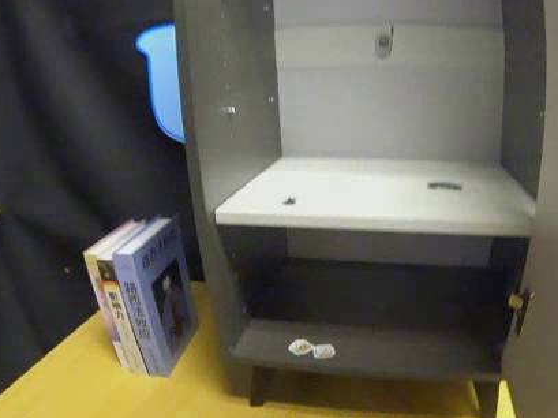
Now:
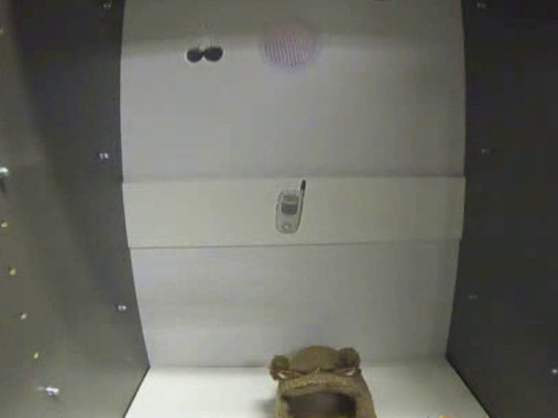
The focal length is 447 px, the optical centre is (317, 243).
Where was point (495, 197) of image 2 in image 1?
[511, 35]
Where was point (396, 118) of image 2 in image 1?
out of view
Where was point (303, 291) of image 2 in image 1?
[393, 101]
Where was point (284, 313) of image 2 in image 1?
[382, 109]
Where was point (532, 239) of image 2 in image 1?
[523, 50]
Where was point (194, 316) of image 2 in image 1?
[323, 110]
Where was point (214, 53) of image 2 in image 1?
out of view
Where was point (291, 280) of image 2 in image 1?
[385, 93]
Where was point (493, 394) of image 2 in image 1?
[514, 164]
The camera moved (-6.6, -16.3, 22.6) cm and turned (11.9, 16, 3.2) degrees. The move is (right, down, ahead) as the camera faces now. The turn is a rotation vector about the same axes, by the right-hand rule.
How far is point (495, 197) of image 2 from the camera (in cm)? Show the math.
Match in image 1: (511, 35)
Lens distortion: too large to triangulate
Depth ≈ 36.1 cm
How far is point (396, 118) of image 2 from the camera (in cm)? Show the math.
Match in image 1: out of view, so can't triangulate
Depth ≈ 41.0 cm
